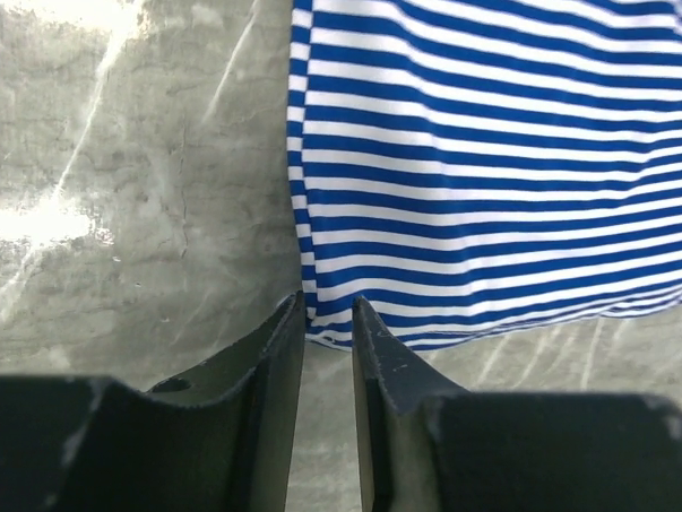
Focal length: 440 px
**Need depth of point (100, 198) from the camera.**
13.5 centimetres

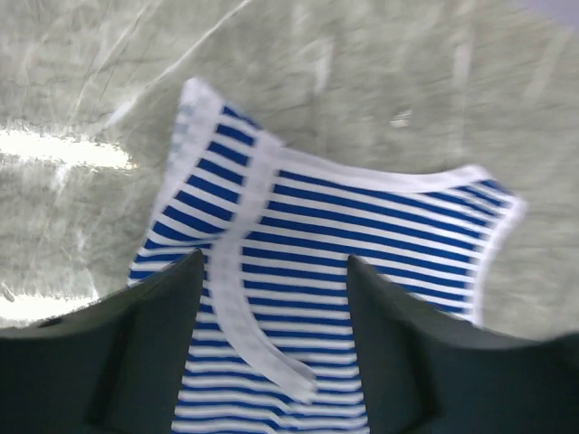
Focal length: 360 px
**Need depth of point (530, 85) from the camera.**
25.1 centimetres

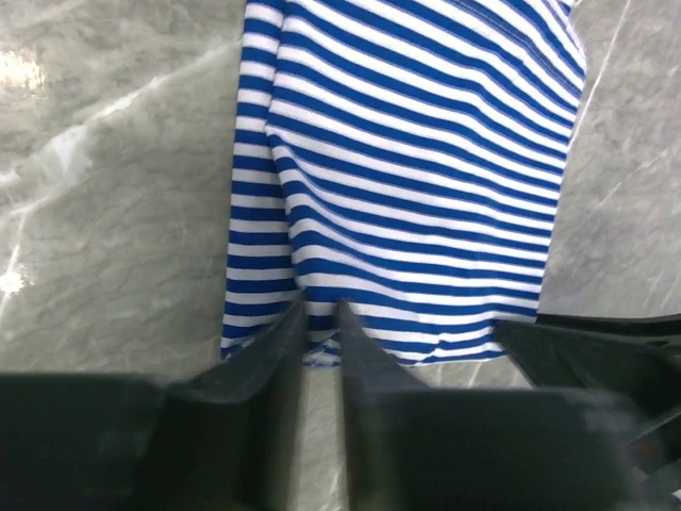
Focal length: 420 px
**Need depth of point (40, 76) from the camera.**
12.5 centimetres

